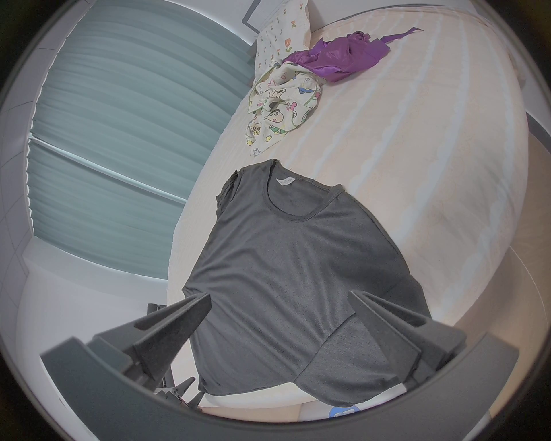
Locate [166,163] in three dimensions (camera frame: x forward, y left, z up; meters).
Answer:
(1.271, 1.129, 0.589)

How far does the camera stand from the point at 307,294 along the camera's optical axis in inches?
6.64

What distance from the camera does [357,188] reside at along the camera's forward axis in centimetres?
16.8

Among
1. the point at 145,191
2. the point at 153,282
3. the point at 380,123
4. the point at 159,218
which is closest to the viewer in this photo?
the point at 380,123

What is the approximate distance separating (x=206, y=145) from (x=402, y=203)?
5.533ft

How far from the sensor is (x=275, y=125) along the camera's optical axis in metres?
0.314

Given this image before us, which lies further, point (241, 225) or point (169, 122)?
point (169, 122)

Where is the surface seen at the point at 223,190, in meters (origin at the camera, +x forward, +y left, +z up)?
(0.456, 0.165, 0.096)

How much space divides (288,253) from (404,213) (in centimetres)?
15.4

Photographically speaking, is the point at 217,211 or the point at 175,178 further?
the point at 175,178

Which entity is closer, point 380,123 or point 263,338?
point 380,123

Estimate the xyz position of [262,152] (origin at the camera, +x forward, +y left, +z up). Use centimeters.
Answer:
(38.1, 3.4, 18.5)

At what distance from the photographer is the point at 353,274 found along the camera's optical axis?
0.456 ft

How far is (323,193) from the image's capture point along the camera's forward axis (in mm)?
197

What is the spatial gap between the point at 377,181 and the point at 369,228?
60 millimetres

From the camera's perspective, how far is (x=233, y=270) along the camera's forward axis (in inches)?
12.04

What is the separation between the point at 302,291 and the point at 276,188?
0.611 ft

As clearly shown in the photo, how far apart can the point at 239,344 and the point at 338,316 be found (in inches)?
7.96

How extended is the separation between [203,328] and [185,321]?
1.331ft

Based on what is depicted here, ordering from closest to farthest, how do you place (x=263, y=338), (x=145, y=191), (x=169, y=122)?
(x=263, y=338) < (x=169, y=122) < (x=145, y=191)

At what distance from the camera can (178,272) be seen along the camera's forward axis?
28.98 inches

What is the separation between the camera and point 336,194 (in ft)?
0.592

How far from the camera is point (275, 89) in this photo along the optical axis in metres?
0.270
